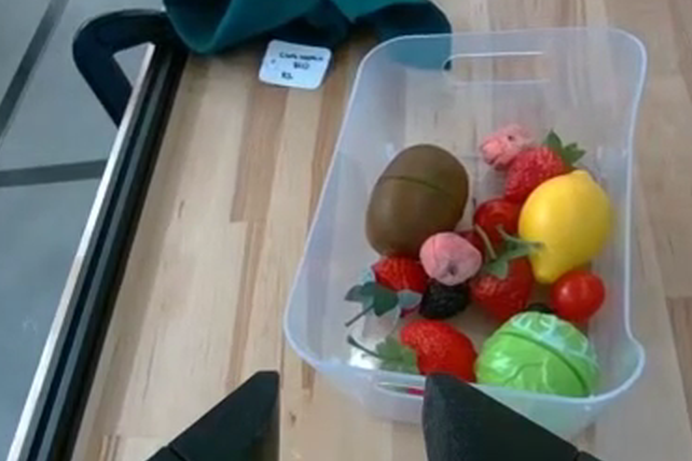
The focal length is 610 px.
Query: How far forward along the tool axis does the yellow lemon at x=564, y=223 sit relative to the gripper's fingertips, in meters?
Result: about 0.181 meters
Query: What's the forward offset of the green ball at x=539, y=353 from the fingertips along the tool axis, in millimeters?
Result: about 123 millimeters
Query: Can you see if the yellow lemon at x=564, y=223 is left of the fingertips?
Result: no
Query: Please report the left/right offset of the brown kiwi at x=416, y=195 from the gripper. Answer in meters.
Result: right by 0.045 meters
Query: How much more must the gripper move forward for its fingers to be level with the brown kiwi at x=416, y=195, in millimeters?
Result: about 213 millimeters
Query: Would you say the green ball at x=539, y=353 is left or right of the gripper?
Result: right
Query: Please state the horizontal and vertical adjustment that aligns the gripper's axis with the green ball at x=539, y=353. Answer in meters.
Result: right by 0.082 meters, down by 0.047 meters
